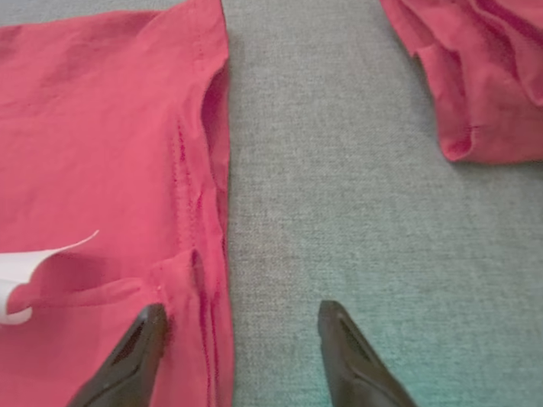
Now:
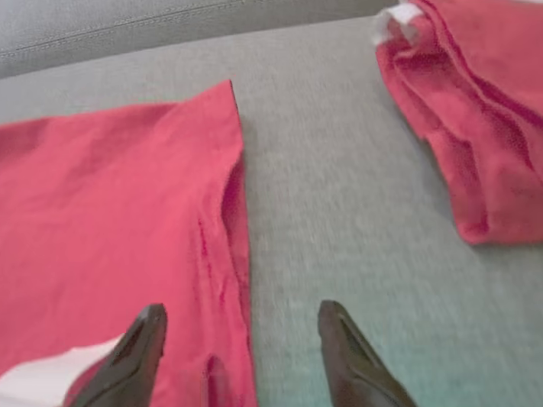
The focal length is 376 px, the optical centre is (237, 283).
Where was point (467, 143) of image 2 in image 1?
[456, 54]
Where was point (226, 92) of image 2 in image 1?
out of view
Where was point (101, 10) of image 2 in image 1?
out of view
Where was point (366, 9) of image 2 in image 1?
out of view
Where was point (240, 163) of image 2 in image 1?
[224, 73]
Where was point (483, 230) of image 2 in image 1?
[466, 147]
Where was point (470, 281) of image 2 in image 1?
[448, 198]
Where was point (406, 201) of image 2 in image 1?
[392, 120]
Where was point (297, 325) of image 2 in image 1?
[273, 234]
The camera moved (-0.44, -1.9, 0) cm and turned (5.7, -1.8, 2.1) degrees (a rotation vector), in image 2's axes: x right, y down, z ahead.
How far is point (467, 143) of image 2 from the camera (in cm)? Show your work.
Same point in image 1: (456, 54)
Lens distortion: too large to triangulate
Depth ≈ 13.4 cm
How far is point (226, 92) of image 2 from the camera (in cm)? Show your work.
Same point in image 1: out of view, so can't triangulate
Depth ≈ 18.2 cm
